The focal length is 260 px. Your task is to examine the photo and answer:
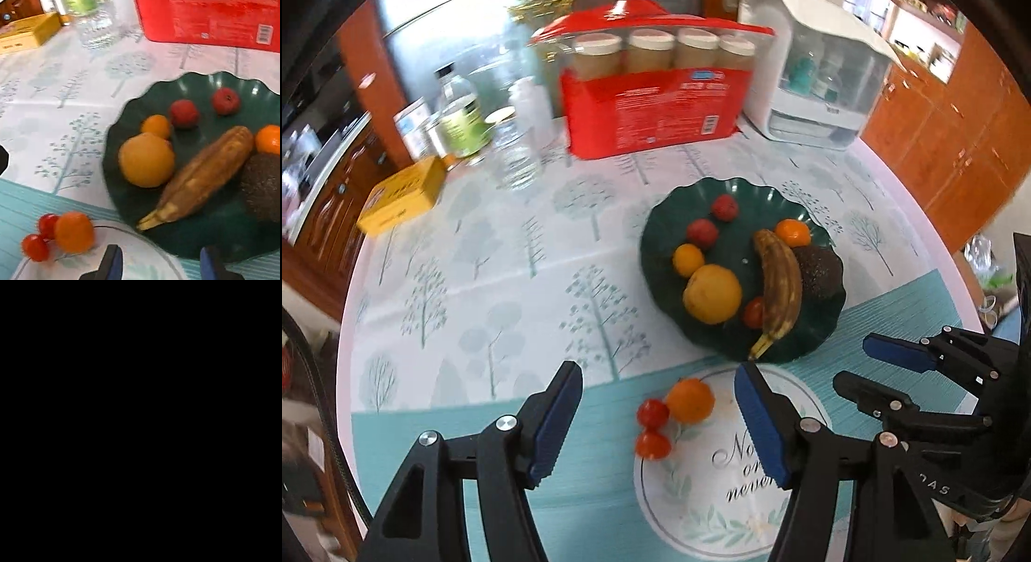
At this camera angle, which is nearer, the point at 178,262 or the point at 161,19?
the point at 178,262

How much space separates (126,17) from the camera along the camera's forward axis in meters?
0.493

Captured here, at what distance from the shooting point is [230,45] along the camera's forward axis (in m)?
0.405

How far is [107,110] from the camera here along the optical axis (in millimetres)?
350

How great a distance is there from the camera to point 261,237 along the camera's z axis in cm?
19.3

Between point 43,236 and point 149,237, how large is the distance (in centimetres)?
11.3

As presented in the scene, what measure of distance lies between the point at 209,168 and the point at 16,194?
240 millimetres

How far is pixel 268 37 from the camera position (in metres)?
0.364

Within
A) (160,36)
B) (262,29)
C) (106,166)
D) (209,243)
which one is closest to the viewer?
(209,243)

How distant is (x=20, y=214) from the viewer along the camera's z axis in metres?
0.272

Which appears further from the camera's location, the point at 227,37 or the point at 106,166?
the point at 227,37

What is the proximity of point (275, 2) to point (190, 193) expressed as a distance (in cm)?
32.5

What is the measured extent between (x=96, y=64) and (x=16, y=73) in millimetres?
191

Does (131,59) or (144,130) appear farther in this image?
(131,59)

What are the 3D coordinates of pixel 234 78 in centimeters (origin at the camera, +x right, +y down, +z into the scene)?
(12.2, -8.5, 31.4)

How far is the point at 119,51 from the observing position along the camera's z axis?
44.9 cm

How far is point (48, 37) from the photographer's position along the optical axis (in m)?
0.559

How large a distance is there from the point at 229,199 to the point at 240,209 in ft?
0.049

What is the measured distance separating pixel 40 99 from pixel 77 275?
292 mm

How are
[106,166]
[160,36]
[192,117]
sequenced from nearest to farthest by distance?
1. [106,166]
2. [192,117]
3. [160,36]

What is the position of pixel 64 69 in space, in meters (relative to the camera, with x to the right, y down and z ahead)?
(-0.139, -0.135, 0.447)

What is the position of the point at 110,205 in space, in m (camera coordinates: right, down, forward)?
(-0.032, 0.068, 0.259)

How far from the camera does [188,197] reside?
180mm
